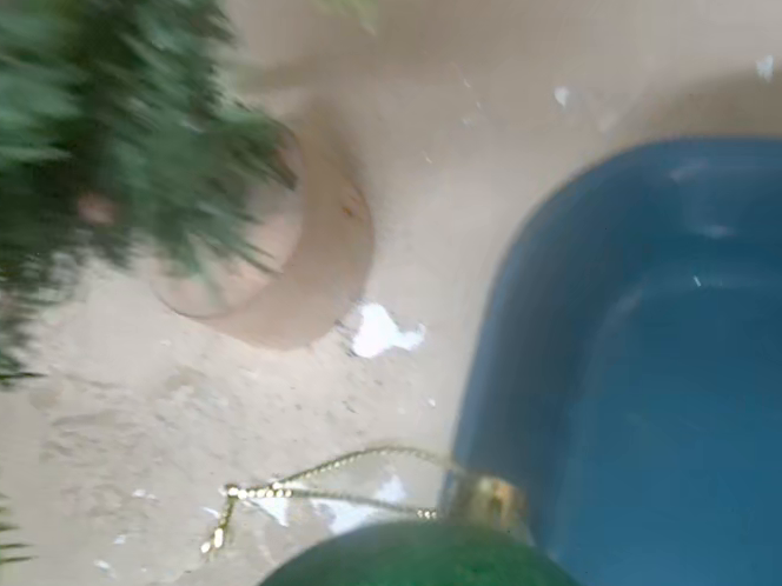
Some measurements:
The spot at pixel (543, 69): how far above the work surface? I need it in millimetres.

About 0 mm.

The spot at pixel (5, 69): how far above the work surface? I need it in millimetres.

About 205 mm.

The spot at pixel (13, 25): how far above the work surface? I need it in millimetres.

About 207 mm.

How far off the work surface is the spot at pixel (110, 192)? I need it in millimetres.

About 182 mm.

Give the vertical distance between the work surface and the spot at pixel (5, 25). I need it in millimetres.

About 208 mm.

